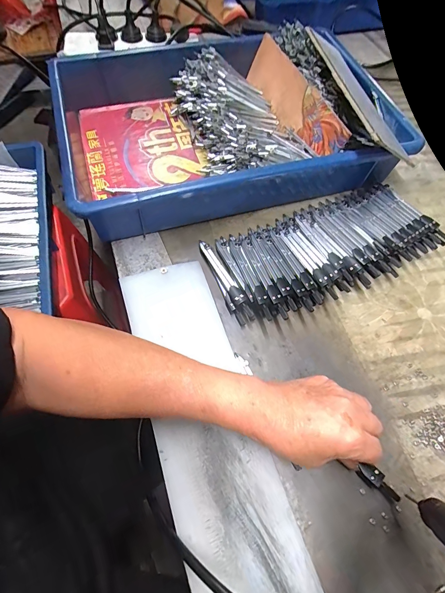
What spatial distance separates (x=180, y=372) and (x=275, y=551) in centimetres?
16.1

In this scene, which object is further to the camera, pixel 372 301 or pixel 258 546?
pixel 372 301

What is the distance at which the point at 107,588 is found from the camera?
30.2 cm

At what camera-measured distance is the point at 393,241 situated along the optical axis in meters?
0.365

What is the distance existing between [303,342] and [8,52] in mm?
834

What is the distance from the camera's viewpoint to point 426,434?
0.977ft

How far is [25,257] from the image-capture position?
1.673 ft

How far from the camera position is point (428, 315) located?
0.357m

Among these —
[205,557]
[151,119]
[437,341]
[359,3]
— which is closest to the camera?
[205,557]

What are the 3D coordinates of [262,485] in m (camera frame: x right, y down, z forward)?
(0.034, 0.161, 0.264)

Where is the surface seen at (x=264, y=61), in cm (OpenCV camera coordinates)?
(6.1, -34.4, 45.5)

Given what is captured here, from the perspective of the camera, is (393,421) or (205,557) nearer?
(205,557)

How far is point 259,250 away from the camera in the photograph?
14.36 inches

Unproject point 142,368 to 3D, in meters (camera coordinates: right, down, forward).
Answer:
(-0.062, 0.056, 0.239)

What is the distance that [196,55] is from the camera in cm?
44.0

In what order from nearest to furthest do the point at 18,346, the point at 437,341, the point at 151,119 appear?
the point at 18,346, the point at 437,341, the point at 151,119

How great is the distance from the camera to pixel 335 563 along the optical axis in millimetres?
252

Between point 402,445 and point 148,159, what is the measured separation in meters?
0.456

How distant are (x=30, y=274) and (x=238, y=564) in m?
0.488

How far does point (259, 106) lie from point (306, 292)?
0.305 metres

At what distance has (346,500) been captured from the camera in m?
0.272

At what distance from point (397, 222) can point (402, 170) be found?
12.5 centimetres
